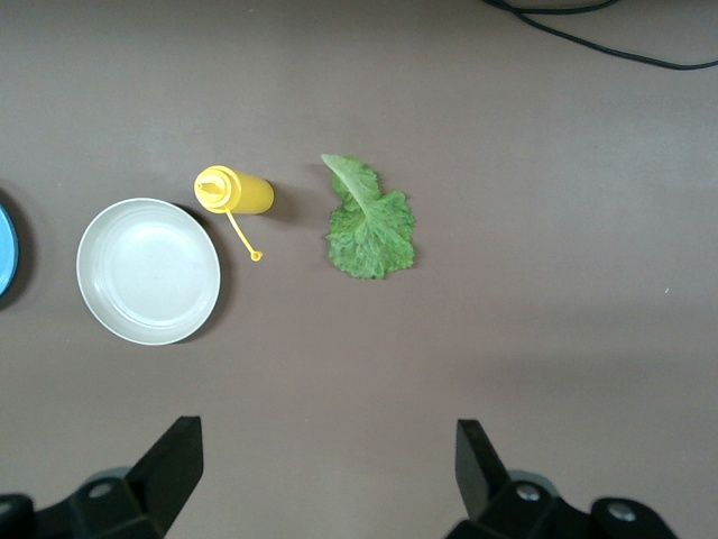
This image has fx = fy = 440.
viewer distance to the green lettuce leaf at column 373, row 224	21.6in
the green lettuce leaf at column 373, row 224 above/below tool axis (wrist cam)	2.9in up
the green lettuce leaf at column 373, row 224 lateral position vs fingertips	1.1in to the right
